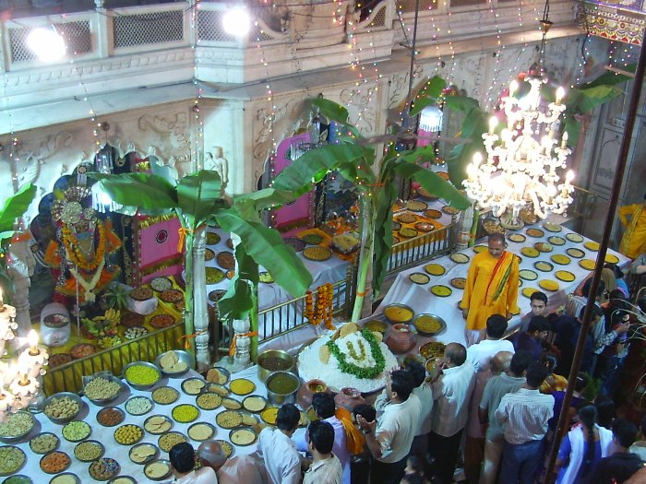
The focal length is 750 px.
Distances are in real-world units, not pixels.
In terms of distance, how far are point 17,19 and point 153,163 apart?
2864mm

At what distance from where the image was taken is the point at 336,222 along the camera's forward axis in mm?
10359

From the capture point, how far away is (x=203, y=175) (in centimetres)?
671

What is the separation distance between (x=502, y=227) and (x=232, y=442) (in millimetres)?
5663

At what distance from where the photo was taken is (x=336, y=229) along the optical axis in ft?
33.8

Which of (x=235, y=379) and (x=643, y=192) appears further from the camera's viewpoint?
(x=643, y=192)

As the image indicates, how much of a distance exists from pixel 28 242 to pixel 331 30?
12.0 ft

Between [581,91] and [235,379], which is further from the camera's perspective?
[581,91]

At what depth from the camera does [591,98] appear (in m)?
10.3

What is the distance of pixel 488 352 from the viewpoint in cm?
648

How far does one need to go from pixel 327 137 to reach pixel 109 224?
3246 millimetres

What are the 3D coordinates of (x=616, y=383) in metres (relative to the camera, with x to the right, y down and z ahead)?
(3.28, 1.58, 8.40)

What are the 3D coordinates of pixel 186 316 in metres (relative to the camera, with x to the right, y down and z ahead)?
(-1.38, 0.76, 7.64)

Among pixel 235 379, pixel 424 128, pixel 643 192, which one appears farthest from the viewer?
pixel 643 192

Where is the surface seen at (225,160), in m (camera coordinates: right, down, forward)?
(-0.95, -0.79, 7.33)

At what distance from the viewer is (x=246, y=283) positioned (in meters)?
7.14

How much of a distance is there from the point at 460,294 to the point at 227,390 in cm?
319

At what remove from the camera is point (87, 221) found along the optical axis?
8.45m

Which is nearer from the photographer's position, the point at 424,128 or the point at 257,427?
the point at 257,427

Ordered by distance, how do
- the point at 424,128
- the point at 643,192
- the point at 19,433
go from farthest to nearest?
1. the point at 643,192
2. the point at 424,128
3. the point at 19,433

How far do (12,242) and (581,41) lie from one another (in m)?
8.41

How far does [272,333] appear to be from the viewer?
8.29 m

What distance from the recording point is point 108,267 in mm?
8875
